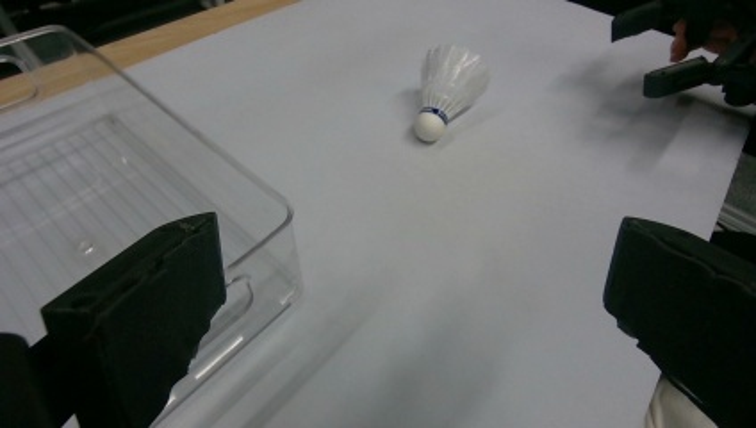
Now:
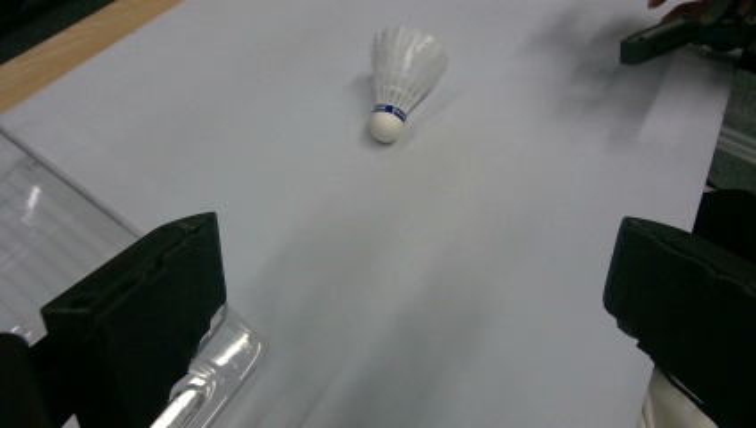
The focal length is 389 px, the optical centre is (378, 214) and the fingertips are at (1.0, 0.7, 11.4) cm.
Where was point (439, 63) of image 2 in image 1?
[482, 81]
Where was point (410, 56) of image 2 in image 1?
[459, 69]
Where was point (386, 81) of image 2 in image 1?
[434, 88]
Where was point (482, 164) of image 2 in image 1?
[512, 170]
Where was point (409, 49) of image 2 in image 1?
[458, 63]
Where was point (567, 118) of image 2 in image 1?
[592, 145]
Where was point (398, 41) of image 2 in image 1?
[449, 56]
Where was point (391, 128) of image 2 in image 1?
[434, 129]
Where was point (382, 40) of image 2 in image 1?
[434, 54]
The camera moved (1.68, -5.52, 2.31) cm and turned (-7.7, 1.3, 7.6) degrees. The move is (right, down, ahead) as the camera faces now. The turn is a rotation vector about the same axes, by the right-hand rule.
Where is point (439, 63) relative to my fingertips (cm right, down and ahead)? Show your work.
In image 1: (482, 81)
Lens distortion: small
Corrected for the turn = (482, 81) rotated by (7.7, -1.3, -7.6) degrees = (456, 7)
Disparity in y = 7 − 63 = -56 px
Pixels from centre = 7 − 214 = -207 px
Depth = (focal length × move down − pixels from centre × move ahead) ÷ disparity = (389 × (-5.52) − (-207) × 2.31) ÷ (-56) = (-2147.28 − (-478.17)) ÷ (-56) = -1669.11 ÷ (-56) = 29.8 cm
Right of the camera = (x − centre x) × depth ÷ focal length = (439 − 378) × 29.8 ÷ 389 = 4.7 cm
Down from the camera = (y − centre y) × depth ÷ focal length = (63 − 214) × 29.8 ÷ 389 = -11.6 cm
Offset = (right, down, depth) − fingertips = (4.7, -11.6, 29.8) − (1.0, 0.7, 11.4) = (3.7, -12.3, 18.4) cm
Is that point where the fingertips would close? no
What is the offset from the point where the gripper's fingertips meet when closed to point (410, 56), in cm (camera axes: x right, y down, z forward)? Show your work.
In image 1: (459, 69)
Lens distortion: small
Corrected for the turn = (459, 69) rotated by (7.7, -1.3, -7.6) degrees = (430, -3)
Disparity in y = -3 − 56 = -59 px
Pixels from centre = -3 − 214 = -217 px
Depth = (focal length × move down − pixels from centre × move ahead) ÷ disparity = (389 × (-5.52) − (-217) × 2.31) ÷ (-59) = (-2147.28 − (-501.27)) ÷ (-59) = -1646.01 ÷ (-59) = 27.9 cm
Right of the camera ≈ 2.4 cm
Down from the camera ≈ -11.5 cm
Offset = (right, down, depth) − fingertips = (2.4, -11.5, 27.9) − (1.0, 0.7, 11.4) = (1.4, -12.2, 16.5) cm
Is that point where the fingertips would close? no
